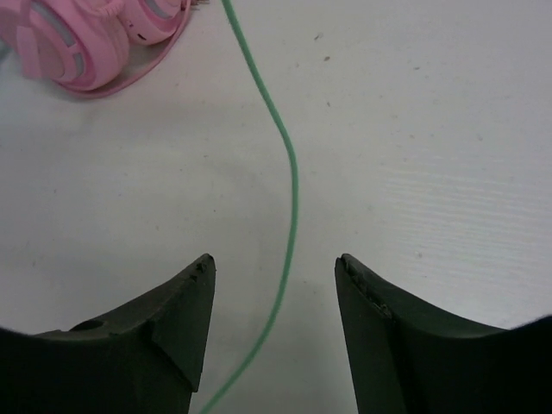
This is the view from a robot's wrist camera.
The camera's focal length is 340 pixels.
<question>nearer the camera? the point at <278, 144> or the point at <305, 381>
Reply in plain English.</question>
<answer>Of the point at <278, 144> and the point at <305, 381>, the one in front from the camera's view is the point at <305, 381>.</answer>
<question>Distance between the point at <424, 162> and the point at <536, 99> please
Give it in cm. Reply in plain English.</question>
<answer>The real-world distance between the point at <424, 162> and the point at <536, 99> is approximately 9.1 cm.</answer>
<question>Check which of the point at <187, 312> and the point at <43, 172> is farther from the camera. Reply in plain English.</question>
<answer>Looking at the point at <187, 312> and the point at <43, 172>, the one further back is the point at <43, 172>.</answer>
<question>From the camera, how far is the point at <424, 162>? Give it in cm. Reply in plain English.</question>
<answer>The point at <424, 162> sits 22.5 cm from the camera.</answer>
<question>Can you tell how far the point at <536, 99> is from the camera? Give it in cm. Reply in plain English.</question>
<answer>The point at <536, 99> sits 23.0 cm from the camera.</answer>
<question>What's the range from the camera to the point at <513, 34>? Give it in cm. Reply in plain English.</question>
<answer>From where the picture was taken, the point at <513, 34> is about 25.6 cm away.</answer>
